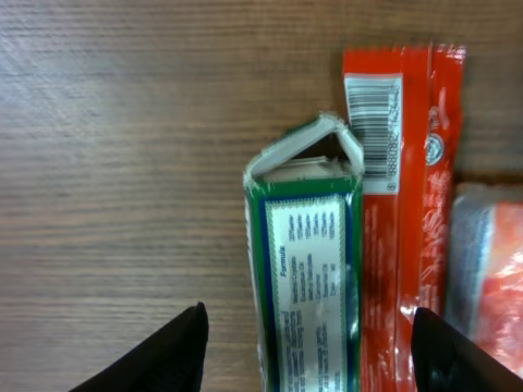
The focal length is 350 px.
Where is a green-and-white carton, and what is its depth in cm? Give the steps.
Position in the image: (304, 190)
Opposite edges: (250, 253), (361, 253)
Size in pixels = 361 - 250 = 111 px
Actual size: about 2.7 cm
Distance = focal length * actual size / size in pixels = 350 * 2.7 / 111 = 8.5 cm
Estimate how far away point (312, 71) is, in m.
0.10
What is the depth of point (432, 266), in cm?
10.8
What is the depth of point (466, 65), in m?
0.10
